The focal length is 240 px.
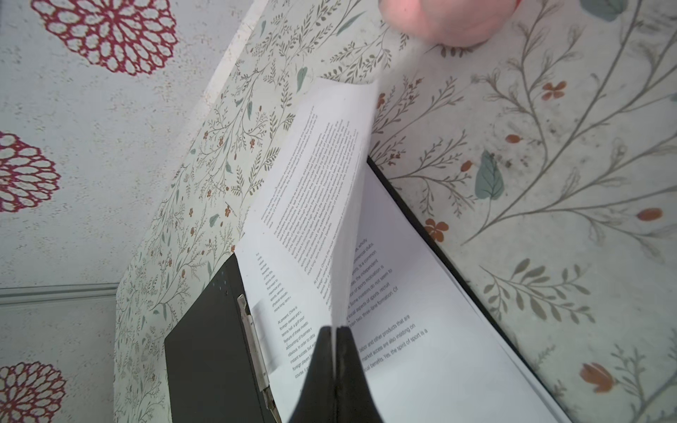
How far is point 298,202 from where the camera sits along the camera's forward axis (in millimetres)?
271

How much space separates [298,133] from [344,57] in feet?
0.309

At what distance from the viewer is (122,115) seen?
46.7cm

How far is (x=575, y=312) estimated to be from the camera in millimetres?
126

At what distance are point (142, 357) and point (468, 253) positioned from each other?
2.208 ft

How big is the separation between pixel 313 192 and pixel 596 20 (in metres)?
0.231

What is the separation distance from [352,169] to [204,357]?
338 millimetres

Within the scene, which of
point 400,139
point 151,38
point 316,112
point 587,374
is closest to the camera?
point 587,374

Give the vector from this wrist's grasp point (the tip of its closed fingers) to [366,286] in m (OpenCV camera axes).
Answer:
(0.026, 0.013, 0.107)

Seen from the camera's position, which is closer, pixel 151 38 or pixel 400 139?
pixel 400 139

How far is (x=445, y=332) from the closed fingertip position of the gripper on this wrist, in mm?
104

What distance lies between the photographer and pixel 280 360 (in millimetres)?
248

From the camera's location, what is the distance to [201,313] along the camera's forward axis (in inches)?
14.54

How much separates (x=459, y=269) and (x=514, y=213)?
0.157 ft

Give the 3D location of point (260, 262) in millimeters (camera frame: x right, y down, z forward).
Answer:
(-95, 66, 294)

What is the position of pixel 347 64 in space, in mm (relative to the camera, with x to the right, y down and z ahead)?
(11, -146, 261)

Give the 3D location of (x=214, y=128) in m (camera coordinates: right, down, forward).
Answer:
(-0.235, -0.139, 0.453)

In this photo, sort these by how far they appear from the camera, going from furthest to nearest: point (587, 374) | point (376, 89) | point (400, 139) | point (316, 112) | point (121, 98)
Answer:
point (121, 98) → point (316, 112) → point (376, 89) → point (400, 139) → point (587, 374)

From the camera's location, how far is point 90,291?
726 millimetres

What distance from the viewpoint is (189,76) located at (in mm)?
472

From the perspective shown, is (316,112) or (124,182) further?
(124,182)

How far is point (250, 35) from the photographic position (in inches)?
16.52

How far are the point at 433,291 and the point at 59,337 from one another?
986 mm

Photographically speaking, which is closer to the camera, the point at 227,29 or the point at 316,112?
the point at 316,112

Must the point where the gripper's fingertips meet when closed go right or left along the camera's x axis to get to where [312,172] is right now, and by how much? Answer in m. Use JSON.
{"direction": "left", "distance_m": 0.026}

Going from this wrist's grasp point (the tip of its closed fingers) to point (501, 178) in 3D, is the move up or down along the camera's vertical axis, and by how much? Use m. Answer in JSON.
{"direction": "up", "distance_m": 0.068}

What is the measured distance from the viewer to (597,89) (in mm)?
134
